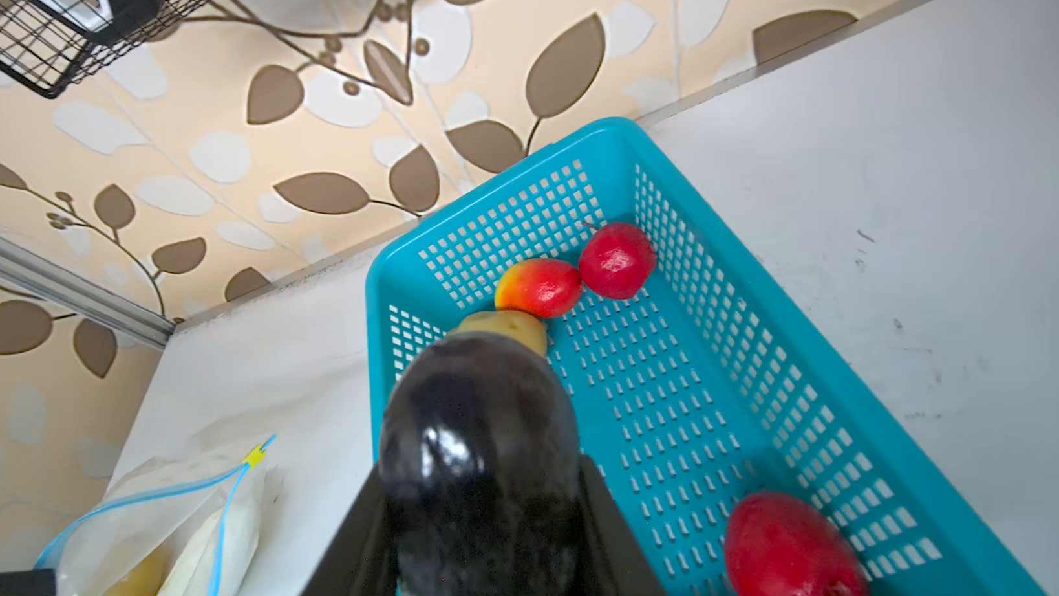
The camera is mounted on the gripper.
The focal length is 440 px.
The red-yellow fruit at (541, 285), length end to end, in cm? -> 7.2 cm
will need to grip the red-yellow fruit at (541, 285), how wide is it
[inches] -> 1.9 in
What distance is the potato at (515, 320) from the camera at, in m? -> 0.368 m
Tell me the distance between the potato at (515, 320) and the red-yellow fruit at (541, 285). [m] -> 0.036 m
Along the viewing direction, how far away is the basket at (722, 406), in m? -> 0.306 m
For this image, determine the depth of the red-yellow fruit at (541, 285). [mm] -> 375 mm
